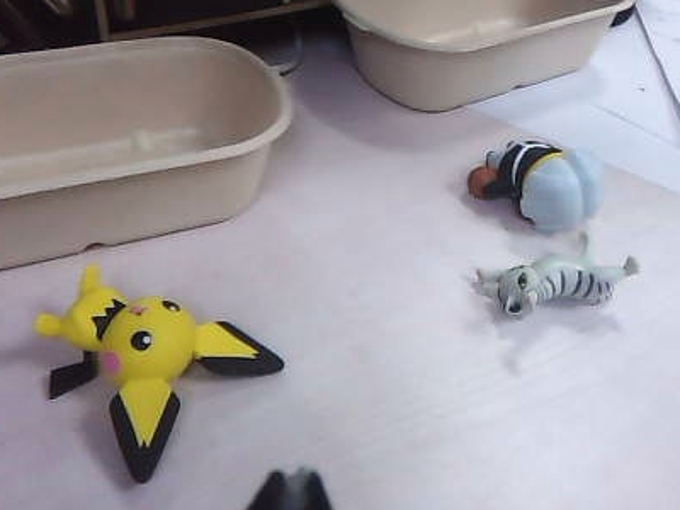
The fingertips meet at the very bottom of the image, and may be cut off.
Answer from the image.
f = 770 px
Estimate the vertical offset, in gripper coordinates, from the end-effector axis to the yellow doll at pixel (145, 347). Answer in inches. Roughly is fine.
Down 3 in.
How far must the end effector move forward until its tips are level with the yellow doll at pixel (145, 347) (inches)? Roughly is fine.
5 in.
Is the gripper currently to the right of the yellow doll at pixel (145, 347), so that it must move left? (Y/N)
Y.
